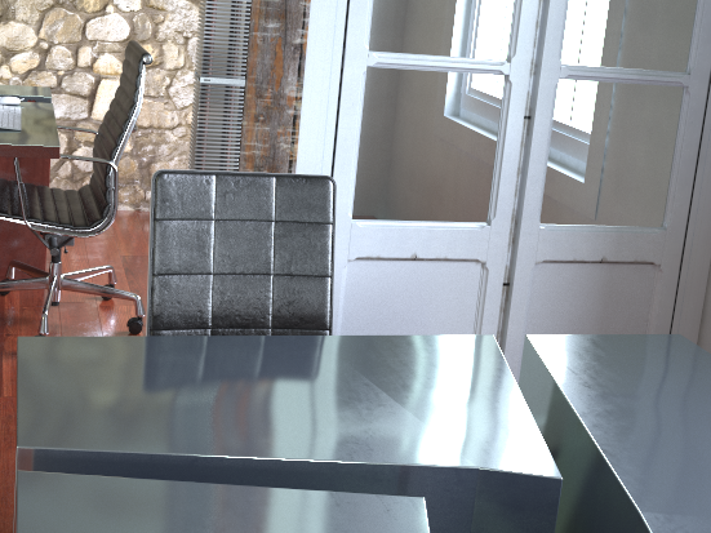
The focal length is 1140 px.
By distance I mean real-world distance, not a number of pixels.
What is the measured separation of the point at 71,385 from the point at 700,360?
1.30 metres

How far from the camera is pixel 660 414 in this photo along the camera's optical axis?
84.3 inches

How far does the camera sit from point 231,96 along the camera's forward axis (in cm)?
284

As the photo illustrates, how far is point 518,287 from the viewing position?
3.24 meters

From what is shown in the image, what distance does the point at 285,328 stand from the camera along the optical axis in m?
2.65

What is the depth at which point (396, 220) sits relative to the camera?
122 inches

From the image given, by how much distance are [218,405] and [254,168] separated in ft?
3.47

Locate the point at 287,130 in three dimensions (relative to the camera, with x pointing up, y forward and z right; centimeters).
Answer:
(35, 291, -18)

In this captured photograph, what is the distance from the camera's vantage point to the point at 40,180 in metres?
4.44

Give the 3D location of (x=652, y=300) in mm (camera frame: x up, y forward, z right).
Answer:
(-96, 3391, 871)

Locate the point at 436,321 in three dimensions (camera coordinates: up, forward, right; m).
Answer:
(-0.15, 3.22, 0.23)

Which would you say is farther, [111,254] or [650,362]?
[111,254]

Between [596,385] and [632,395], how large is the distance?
0.07 m

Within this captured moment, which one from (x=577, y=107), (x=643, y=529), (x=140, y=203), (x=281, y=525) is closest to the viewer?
(x=281, y=525)

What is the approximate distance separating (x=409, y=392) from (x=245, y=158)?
1005mm

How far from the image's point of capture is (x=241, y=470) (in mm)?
1809

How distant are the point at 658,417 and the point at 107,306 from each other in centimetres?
274

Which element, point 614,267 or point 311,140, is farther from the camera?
point 614,267

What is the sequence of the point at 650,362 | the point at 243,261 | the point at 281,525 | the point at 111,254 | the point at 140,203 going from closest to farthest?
the point at 281,525
the point at 650,362
the point at 243,261
the point at 111,254
the point at 140,203

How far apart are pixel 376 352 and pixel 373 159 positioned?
848 mm

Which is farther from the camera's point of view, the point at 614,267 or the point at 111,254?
the point at 111,254

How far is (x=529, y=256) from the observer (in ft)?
10.6

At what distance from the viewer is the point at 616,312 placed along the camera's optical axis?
3372 millimetres
